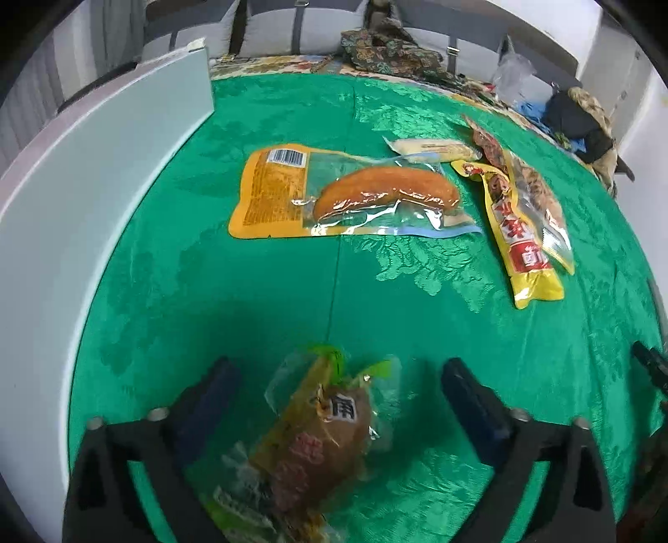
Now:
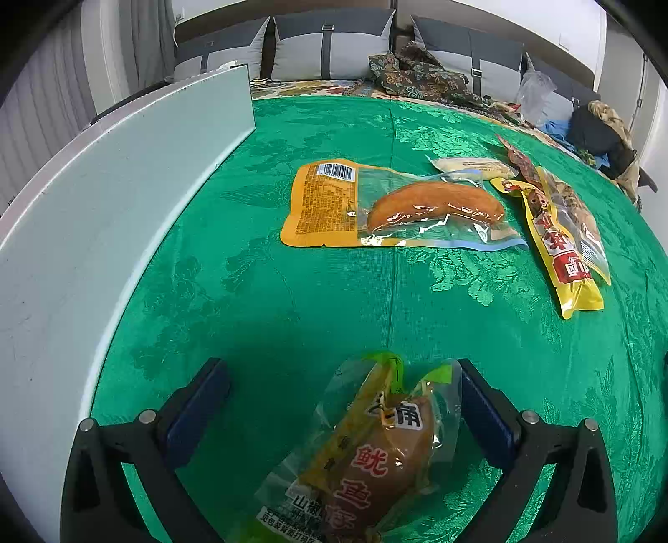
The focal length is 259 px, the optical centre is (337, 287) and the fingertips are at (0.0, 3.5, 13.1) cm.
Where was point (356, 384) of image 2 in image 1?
[299, 375]
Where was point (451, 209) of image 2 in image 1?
[402, 195]
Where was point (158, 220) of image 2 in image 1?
[117, 212]
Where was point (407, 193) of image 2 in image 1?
[356, 179]
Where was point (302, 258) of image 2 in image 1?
[248, 250]
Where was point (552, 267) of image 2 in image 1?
[509, 255]
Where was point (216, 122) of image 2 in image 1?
[173, 109]
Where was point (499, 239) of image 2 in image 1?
[452, 225]
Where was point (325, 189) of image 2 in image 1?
[274, 177]
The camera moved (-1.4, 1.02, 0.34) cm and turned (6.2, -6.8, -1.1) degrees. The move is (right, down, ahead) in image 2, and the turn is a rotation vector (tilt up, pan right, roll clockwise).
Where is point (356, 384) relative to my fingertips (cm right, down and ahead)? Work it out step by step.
Same point in image 1: (299, 375)
Lens distortion: too large to triangulate
Depth by eye ≈ 10.8 cm
Right of the camera ≈ 0.8 cm
Down from the camera ≈ 4.2 cm
Offset = (right, down, depth) − fingertips = (0.8, 4.2, 10.8) − (0.0, 3.5, 13.1) = (0.8, 0.7, -2.3) cm
If I closed now, would that point be between the fingertips? yes
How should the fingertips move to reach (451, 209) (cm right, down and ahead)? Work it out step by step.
Same point in image 1: (402, 195)
Lens distortion: too large to triangulate
Depth by eye ≈ 16.0 cm
Right of the camera ≈ 7.9 cm
Down from the camera ≈ -5.4 cm
Offset = (right, down, depth) − fingertips = (7.9, -5.4, 16.0) − (0.0, 3.5, 13.1) = (7.9, -8.9, 2.9) cm
If I closed now, would that point be between the fingertips? no
